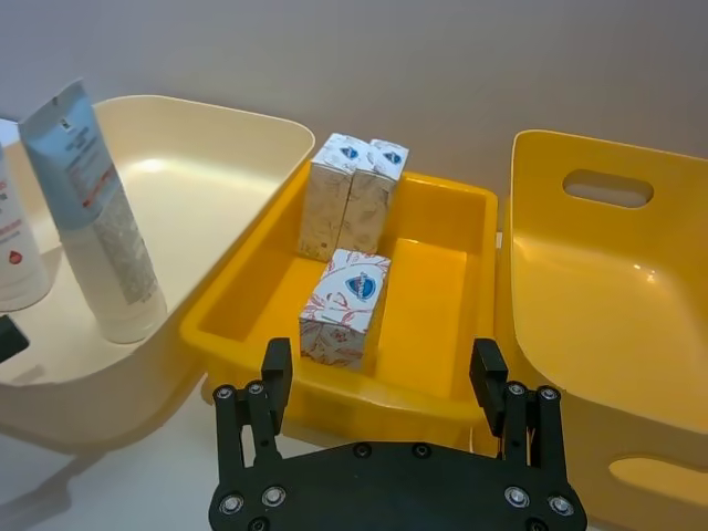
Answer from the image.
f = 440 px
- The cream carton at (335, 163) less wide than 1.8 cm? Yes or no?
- no
